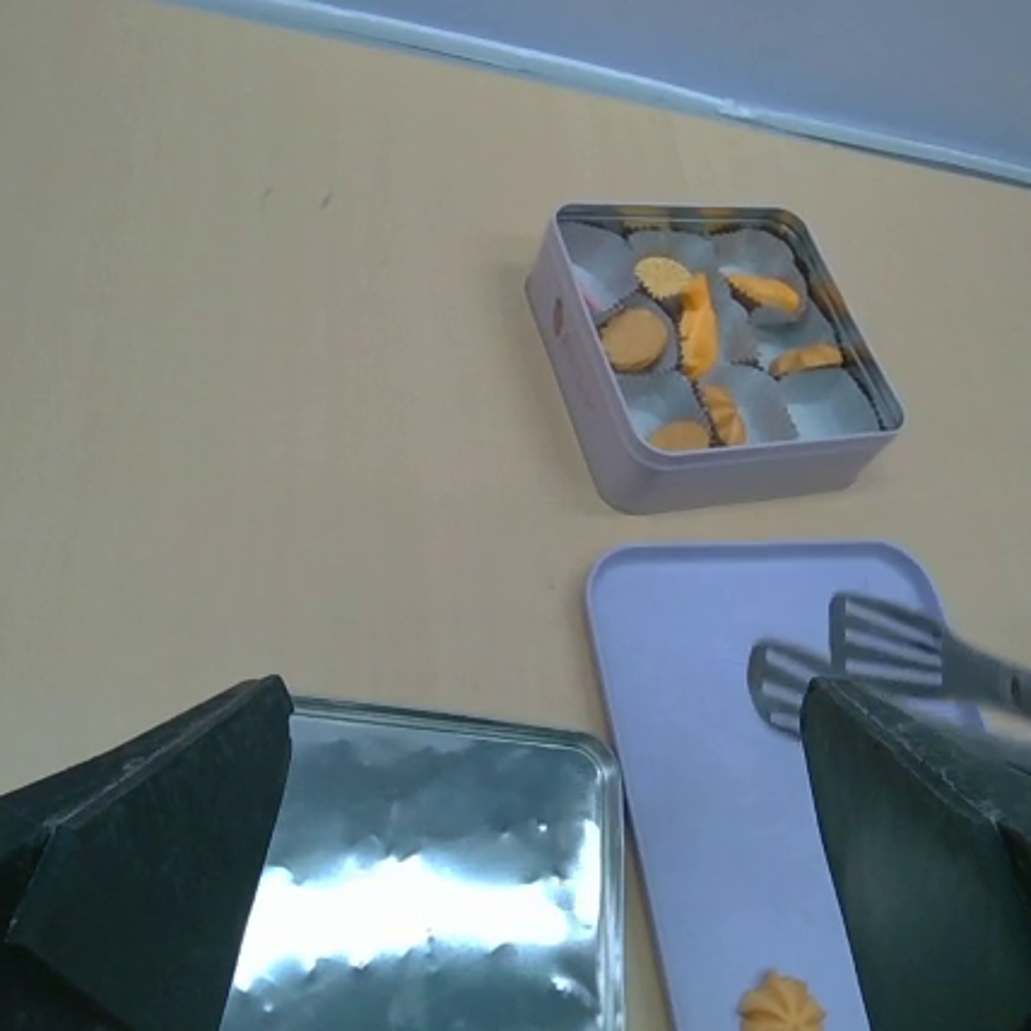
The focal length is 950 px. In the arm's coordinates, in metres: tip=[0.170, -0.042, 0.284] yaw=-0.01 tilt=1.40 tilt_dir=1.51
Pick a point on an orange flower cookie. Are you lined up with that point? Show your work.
Orange flower cookie: pixel (781, 1017)
Spot straight below the gripper: (371, 951)
Gap right in the picture: about 0.179 m
Gap up in the picture: about -0.022 m
Picture right, in the arm's axes = (cos(yaw), sin(yaw)) = (cos(-0.01), sin(-0.01)) = (1.000, -0.010)
Picture up, in the arm's axes = (-sin(yaw), cos(yaw)) = (0.010, 1.000)
Move = gap right * picture right + gap up * picture up = 0.179 * (1.000, -0.010) + (-0.022) * (0.010, 1.000) = (0.179, -0.024) m
Goal = tip + move = (0.170, -0.042) + (0.179, -0.024) = (0.349, -0.066) m
Distance to move = sqrt(0.179^2 + (-0.024)^2) = 0.181 m
Lined up (within 0.02 m)? 0.181 >= 0.02, so no
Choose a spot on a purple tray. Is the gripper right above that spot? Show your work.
Purple tray: pixel (728, 844)
Spot straight below the gripper: (371, 951)
Gap right in the picture: about 0.163 m
Gap up in the picture: about 0.055 m
Picture right, in the arm's axes = (cos(yaw), sin(yaw)) = (cos(-0.01), sin(-0.01)) = (1.000, -0.010)
Picture up, in the arm's axes = (-sin(yaw), cos(yaw)) = (0.010, 1.000)
Move = gap right * picture right + gap up * picture up = 0.163 * (1.000, -0.010) + 0.055 * (0.010, 1.000) = (0.164, 0.053) m
Goal = tip + move = (0.170, -0.042) + (0.164, 0.053) = (0.334, 0.011) m
Distance to move = sqrt(0.164^2 + 0.053^2) = 0.172 m
Lined up (within 0.02 m)? 0.172 >= 0.02, so no
